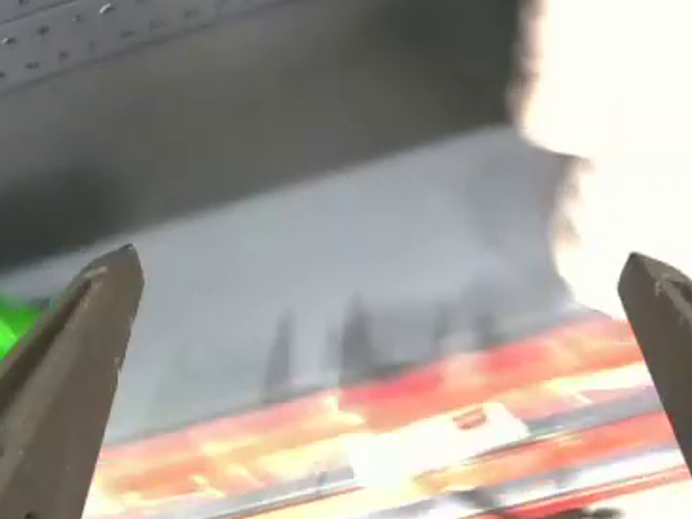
foreground pick, the surface at (525, 284) vs the surface at (234, 44): surface at (525, 284)
the surface at (94, 97) distance from viewpoint (centimeters): 46.0
the surface at (327, 379) range from camera (centimeters): 34.0
line length the surface at (327, 379) to the surface at (525, 284) (centimeters): 12.2
depth at the surface at (499, 396) (centimeters): 33.6
